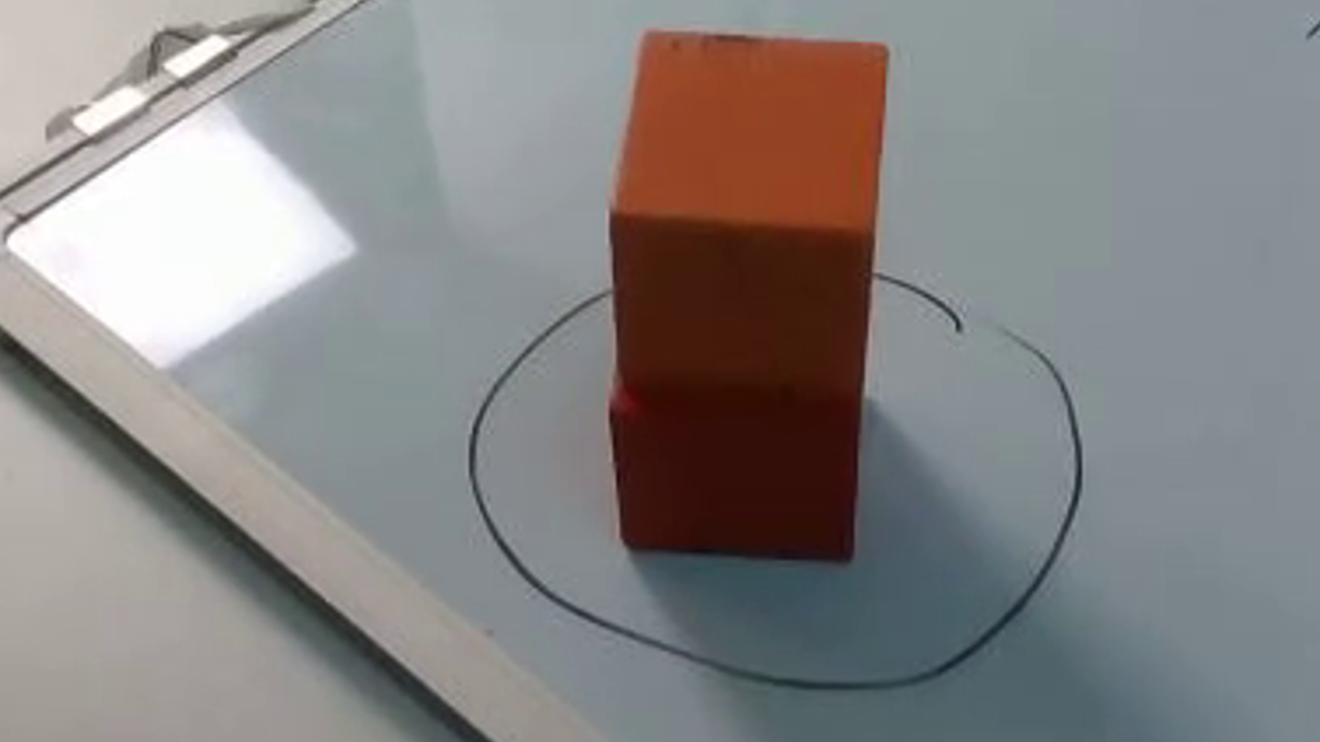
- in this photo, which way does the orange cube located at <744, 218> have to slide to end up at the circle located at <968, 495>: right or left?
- Right
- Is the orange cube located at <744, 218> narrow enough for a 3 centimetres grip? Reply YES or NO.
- NO
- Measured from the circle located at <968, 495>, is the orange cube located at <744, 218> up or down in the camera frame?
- Up
